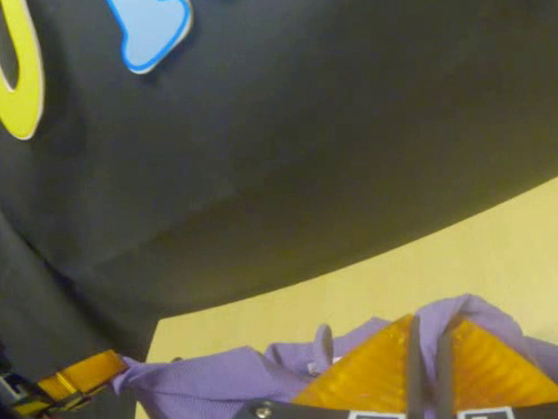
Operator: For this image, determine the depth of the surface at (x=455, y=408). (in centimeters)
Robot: It's roughly 7.2 cm from the lens.
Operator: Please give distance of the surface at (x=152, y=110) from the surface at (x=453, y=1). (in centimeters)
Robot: approx 31.2 cm
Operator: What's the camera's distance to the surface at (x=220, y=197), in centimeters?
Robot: 41.0 cm or so.
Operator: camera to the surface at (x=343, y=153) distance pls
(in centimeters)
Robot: Looks like 32.8 cm.
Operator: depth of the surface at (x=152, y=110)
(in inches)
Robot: 14.1 in from the camera.
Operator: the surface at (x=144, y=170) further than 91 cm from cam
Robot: no
